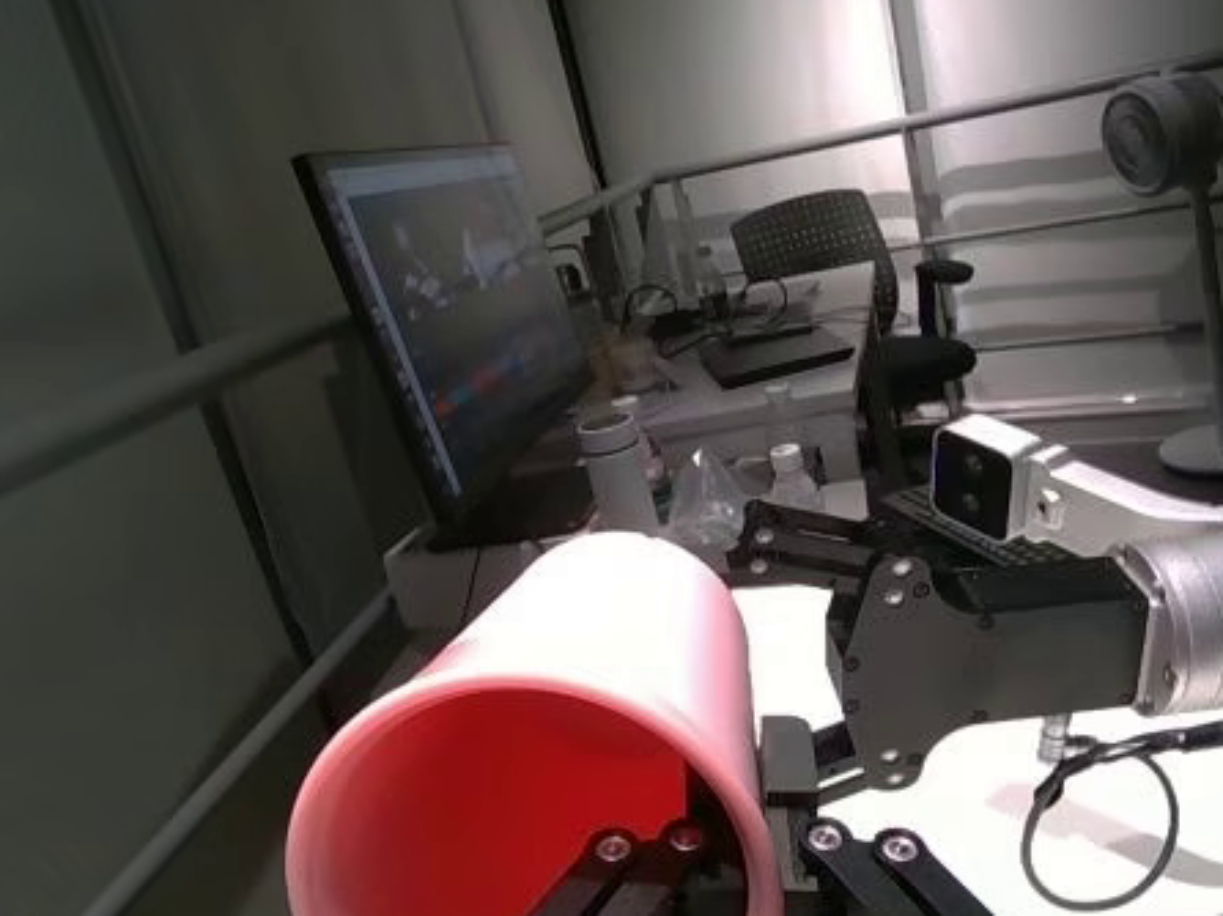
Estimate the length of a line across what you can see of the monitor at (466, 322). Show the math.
True size ~ 37.0 cm
Edge pixels: (399, 151), (518, 454)
Apparent size = sqrt((518 - 399)**2 + (454 - 151)**2) = 326 px
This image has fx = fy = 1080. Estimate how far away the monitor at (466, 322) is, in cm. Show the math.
Distance = focal length * true size / apparent size = 1080 * 37.0 / 326 = 122.6 cm
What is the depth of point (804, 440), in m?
1.525
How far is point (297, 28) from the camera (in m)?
1.809
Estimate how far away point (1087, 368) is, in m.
3.251
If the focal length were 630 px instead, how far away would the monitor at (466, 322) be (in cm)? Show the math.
Distance = focal length * true size / apparent size = 630 * 37.0 / 326 = 71.5 cm
